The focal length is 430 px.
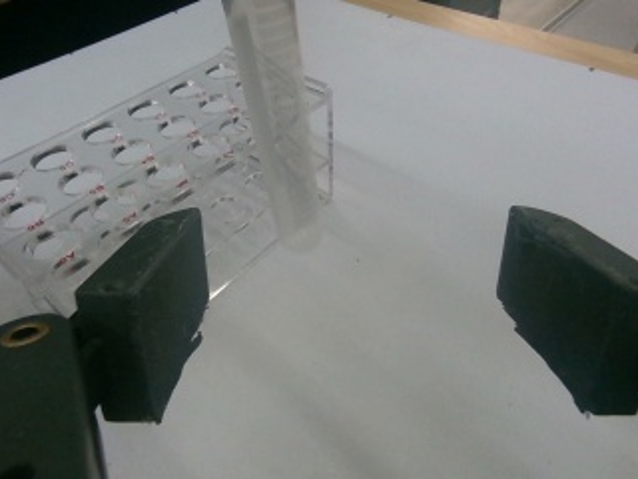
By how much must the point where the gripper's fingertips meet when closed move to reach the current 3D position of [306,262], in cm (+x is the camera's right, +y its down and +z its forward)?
(-1.7, 0.6, 11.9)

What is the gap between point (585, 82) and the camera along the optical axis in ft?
1.119

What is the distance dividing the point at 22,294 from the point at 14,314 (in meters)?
0.012

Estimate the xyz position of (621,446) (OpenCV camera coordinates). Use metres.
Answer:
(0.116, 0.080, 0.165)

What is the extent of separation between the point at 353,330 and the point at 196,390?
0.245 ft

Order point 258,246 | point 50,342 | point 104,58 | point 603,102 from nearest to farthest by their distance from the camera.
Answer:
point 50,342 → point 258,246 → point 603,102 → point 104,58

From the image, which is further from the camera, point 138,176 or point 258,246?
point 258,246

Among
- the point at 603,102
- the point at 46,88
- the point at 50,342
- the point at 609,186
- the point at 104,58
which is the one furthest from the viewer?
the point at 104,58

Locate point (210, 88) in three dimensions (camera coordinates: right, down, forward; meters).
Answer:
(-0.055, -0.077, 0.221)

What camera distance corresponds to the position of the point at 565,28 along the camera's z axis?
6.514 ft

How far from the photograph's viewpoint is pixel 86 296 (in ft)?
0.225

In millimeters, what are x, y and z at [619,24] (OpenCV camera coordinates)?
(1407, -1006, 2004)

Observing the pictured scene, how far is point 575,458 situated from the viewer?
163 mm

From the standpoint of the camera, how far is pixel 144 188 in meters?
0.173

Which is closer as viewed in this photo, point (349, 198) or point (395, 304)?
point (395, 304)

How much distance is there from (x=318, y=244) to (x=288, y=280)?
29 mm

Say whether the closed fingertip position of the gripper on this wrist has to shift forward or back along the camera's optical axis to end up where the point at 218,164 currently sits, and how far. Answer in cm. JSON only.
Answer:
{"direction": "forward", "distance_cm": 6.9}

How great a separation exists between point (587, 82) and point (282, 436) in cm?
34.9

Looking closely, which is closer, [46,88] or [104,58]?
[46,88]

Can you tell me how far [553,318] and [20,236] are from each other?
17.1 centimetres

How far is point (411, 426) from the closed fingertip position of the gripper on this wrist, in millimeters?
96

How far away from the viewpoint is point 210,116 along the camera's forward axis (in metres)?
0.206

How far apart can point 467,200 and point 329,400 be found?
0.146 metres

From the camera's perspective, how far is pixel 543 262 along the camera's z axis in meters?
0.085

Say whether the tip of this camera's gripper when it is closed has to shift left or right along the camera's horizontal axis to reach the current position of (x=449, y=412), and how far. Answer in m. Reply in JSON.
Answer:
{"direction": "right", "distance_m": 0.044}

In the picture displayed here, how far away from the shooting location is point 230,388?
18.7 cm

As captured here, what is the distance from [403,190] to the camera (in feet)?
0.872
